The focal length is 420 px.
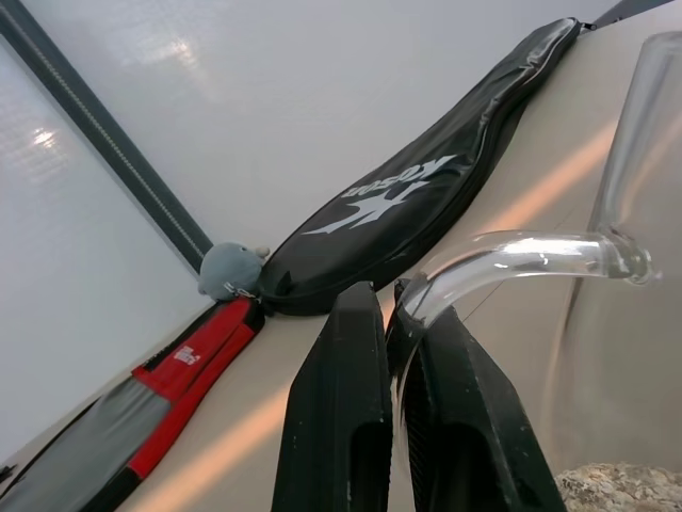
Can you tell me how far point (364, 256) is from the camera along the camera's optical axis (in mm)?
347

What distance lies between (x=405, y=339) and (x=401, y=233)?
11.04 inches

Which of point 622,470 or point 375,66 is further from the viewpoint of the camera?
point 375,66

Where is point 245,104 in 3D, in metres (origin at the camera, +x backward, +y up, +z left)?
(-0.763, 0.276, 0.175)

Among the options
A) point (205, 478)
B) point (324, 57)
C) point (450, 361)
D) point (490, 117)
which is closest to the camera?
point (450, 361)

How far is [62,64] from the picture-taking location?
643 mm

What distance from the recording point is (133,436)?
31.9 cm

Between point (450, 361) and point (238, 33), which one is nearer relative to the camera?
point (450, 361)

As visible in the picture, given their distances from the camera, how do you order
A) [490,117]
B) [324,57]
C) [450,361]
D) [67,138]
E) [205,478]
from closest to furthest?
[450,361], [205,478], [490,117], [67,138], [324,57]

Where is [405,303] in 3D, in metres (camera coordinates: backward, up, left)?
(-0.079, -0.009, -0.012)

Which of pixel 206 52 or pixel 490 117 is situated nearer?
pixel 490 117

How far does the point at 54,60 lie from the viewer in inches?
25.12

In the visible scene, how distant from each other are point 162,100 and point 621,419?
76.2cm

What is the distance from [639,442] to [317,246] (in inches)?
12.62

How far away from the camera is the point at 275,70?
774mm

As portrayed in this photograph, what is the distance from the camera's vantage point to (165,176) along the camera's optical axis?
725mm

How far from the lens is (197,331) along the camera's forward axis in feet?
1.369

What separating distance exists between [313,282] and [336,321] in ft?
0.948

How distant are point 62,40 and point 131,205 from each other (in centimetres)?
26.7

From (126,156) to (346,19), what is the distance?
48.2 cm

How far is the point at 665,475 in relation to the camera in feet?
0.396

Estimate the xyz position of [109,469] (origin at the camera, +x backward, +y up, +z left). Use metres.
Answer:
(-0.297, -0.152, 0.166)

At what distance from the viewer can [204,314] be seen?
0.465 metres
